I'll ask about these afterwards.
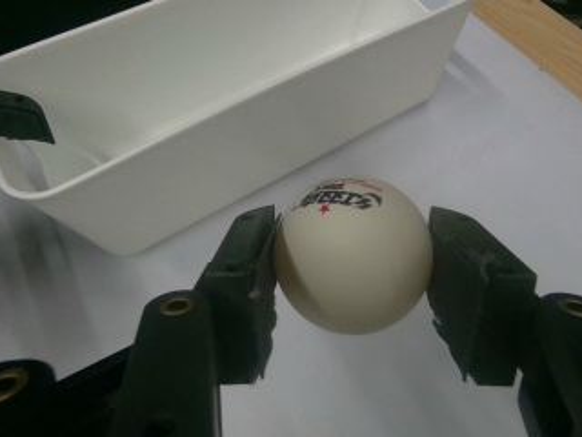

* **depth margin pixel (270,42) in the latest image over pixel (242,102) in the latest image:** 10.5 centimeters
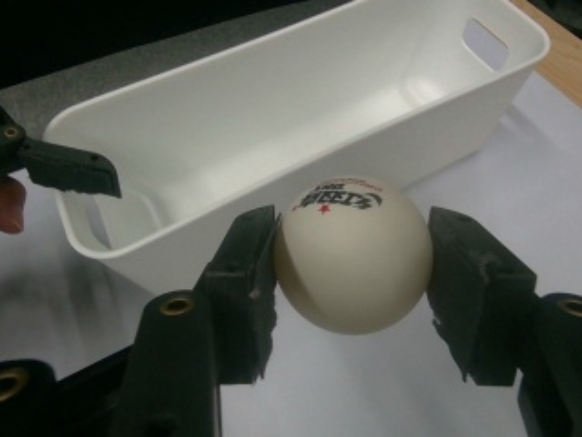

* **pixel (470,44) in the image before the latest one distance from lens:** 33.5 centimeters
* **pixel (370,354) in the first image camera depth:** 22.8 centimeters
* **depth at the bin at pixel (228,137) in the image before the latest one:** 20.8 centimeters
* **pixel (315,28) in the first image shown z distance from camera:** 30.9 centimeters
